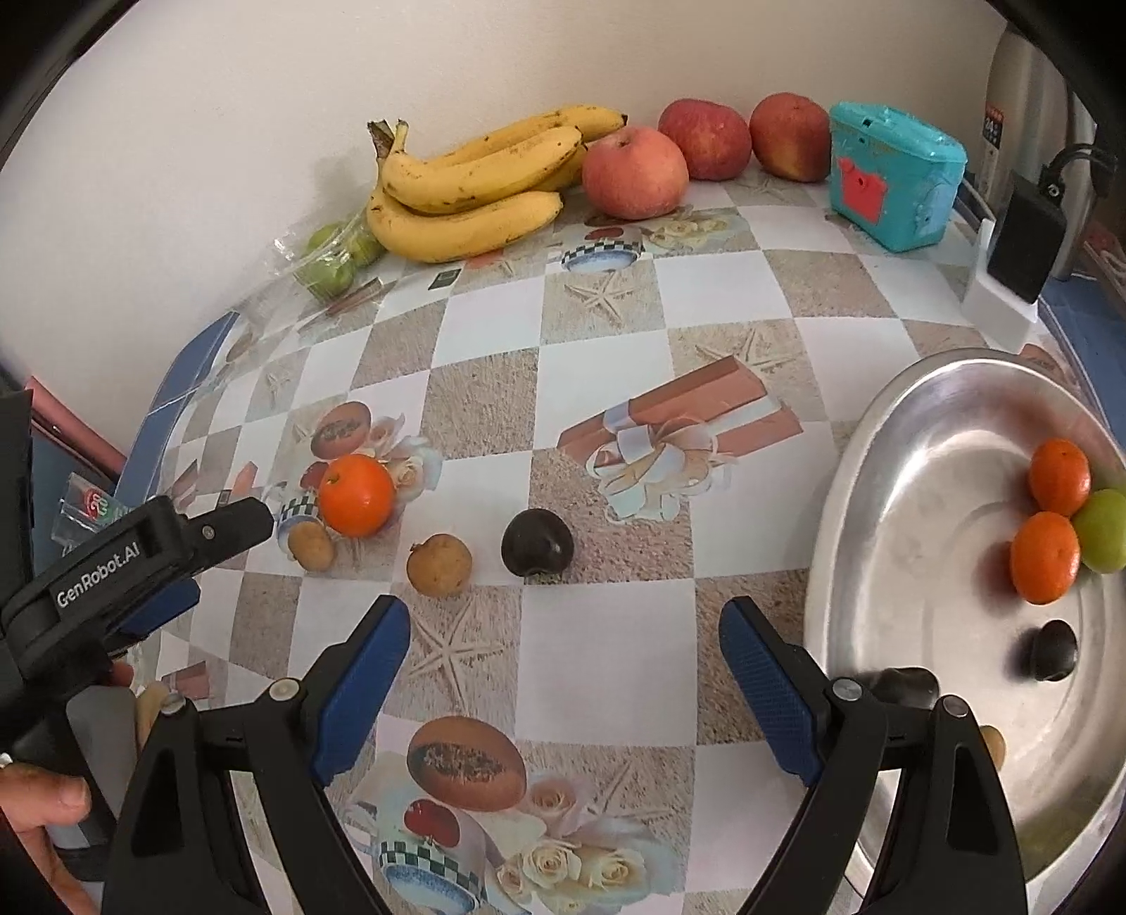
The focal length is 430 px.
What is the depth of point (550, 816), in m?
0.123
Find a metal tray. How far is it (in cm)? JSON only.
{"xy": [915, 493], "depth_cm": 13.0}
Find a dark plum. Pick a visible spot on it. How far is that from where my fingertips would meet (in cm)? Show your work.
Where the fingertips would meet: at (564, 603), depth ≈ 12.9 cm
Dark plum: at (537, 543), depth ≈ 15.4 cm
Ahead = object depth - fingertip depth = 15.4 - 12.9 = 2.5 cm
Right of the fingertips ≈ -1.0 cm
Down from the fingertips ≈ -1.5 cm
Straight-line distance = √(ahead² + right² + down²) = √(2.5² + (-1.0)² + (-1.5)²) = 3.1 cm
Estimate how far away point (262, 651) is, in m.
0.190
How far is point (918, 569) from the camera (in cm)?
12.1
